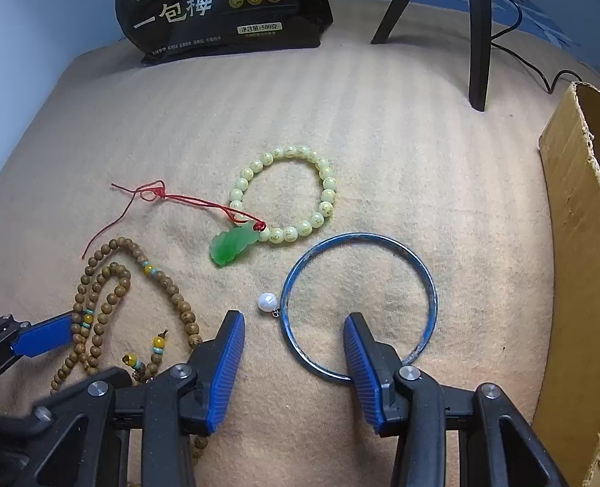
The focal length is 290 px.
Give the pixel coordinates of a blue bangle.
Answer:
(358, 306)

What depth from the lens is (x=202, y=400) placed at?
0.069 m

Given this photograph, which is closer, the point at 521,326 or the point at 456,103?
the point at 521,326

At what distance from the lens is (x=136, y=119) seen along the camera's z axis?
8.58 inches

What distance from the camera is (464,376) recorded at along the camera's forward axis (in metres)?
0.102

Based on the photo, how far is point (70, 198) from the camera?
19.2cm

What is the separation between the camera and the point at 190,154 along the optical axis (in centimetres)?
18.2

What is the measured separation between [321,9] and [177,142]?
18.9 cm

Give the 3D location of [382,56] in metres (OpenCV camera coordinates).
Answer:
(0.075, -0.166, 0.206)

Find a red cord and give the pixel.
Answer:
(177, 198)

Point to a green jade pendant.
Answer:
(231, 248)

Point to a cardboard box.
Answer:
[585, 246]

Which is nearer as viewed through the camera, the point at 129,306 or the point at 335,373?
the point at 335,373

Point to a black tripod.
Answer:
(478,14)

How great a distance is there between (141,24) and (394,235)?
1.165 feet

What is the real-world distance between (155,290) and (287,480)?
12.0 centimetres

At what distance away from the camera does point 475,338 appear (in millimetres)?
108

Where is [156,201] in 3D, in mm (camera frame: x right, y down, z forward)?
(-94, -27, 169)

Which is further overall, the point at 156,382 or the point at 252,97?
the point at 252,97

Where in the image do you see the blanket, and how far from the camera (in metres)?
(381, 130), 0.166 metres

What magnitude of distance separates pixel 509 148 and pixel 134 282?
0.846 ft

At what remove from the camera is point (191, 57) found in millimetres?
257

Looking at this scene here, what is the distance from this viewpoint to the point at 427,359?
4.29 inches
